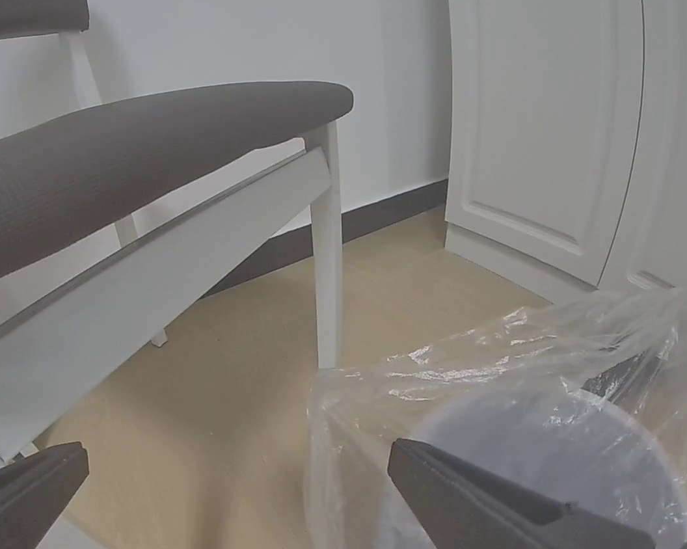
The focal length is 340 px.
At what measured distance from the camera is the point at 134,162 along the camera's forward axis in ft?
0.285

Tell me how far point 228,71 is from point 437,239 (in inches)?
28.16

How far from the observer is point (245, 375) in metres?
0.556

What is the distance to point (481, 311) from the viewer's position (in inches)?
28.63

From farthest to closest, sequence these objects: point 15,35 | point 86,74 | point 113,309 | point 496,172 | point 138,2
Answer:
point 496,172, point 138,2, point 86,74, point 15,35, point 113,309

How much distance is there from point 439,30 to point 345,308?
2.937 ft

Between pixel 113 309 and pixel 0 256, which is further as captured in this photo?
pixel 113 309

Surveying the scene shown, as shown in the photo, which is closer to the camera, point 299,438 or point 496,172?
point 299,438

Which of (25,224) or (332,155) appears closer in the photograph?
(25,224)

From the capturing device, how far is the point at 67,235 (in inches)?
2.74

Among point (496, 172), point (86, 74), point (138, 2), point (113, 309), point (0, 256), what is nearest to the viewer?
point (0, 256)

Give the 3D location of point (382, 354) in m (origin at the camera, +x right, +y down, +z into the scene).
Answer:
(0.073, 0.144, 0.617)

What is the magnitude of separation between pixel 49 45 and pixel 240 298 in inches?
25.53

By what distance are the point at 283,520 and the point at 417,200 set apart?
99.7 centimetres

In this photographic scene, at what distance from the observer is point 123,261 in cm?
11.1

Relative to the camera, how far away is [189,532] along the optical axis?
0.320 meters

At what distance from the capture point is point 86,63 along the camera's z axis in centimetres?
34.3

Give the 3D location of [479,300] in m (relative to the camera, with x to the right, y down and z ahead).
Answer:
(0.302, 0.056, 0.756)

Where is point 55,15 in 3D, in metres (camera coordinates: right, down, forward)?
(-0.344, -0.357, 0.262)

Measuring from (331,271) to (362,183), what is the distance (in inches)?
24.90

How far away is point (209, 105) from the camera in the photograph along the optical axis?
132 millimetres

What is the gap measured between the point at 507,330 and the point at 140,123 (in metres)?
0.720

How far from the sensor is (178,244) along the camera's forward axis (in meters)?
0.140
